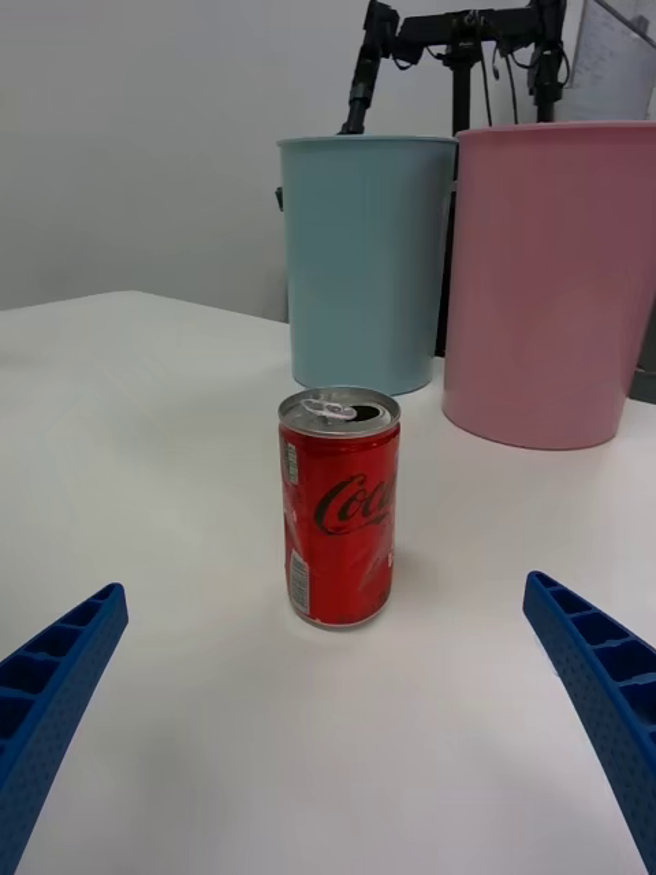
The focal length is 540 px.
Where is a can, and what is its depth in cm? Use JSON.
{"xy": [338, 466], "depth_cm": 21.3}
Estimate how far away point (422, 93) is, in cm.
231.6
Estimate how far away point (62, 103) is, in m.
1.273
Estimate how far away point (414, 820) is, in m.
0.177
